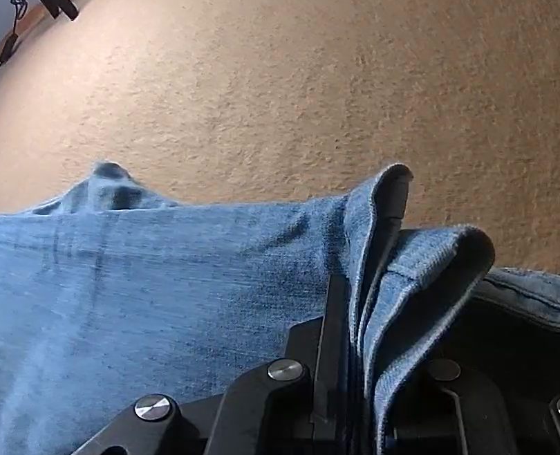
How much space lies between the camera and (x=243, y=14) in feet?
0.789

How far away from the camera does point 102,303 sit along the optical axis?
0.208 meters

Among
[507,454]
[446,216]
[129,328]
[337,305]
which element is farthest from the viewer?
[129,328]

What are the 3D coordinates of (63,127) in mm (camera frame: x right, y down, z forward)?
(-181, -75, 314)

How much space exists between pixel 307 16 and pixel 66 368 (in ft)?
0.775

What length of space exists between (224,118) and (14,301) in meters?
0.203

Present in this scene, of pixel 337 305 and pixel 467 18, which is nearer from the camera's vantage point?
pixel 337 305

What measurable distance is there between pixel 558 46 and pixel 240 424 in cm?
17.7

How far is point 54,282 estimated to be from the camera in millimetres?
238

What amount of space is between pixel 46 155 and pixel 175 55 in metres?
0.149

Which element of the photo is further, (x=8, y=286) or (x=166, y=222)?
(x=8, y=286)

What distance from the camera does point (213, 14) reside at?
0.257m

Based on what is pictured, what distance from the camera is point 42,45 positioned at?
44.5cm

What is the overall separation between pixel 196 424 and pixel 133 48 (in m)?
0.299

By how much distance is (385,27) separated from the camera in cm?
18.3

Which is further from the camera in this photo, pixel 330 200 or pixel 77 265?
pixel 77 265

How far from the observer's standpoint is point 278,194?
0.598ft

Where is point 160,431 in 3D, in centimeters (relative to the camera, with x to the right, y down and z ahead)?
(-2.2, 3.6, 6.8)

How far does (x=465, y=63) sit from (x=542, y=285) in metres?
0.102

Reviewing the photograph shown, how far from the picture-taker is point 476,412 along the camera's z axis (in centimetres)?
6.6

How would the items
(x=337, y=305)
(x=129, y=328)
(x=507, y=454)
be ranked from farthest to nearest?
(x=129, y=328) → (x=337, y=305) → (x=507, y=454)

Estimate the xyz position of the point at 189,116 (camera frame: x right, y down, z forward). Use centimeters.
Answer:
(-5.2, -6.0, 23.0)

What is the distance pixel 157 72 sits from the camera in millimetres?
265
